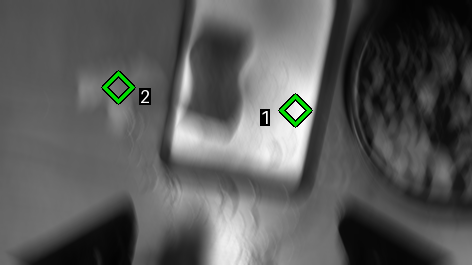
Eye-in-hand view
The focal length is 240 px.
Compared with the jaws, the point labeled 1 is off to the right.
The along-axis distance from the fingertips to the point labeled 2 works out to 0.227 m.
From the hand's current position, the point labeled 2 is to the left.
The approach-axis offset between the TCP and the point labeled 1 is 0.222 m.
